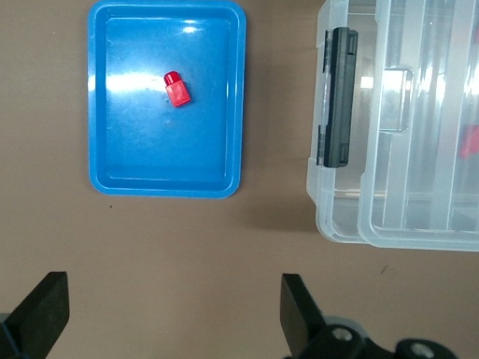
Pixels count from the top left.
The left/right displacement of the black latch bar relative to the tool tip is 7.4in right.
Pointing the TCP at the black latch bar means moving it in the image up.
The depth of the black latch bar is 18.1in.
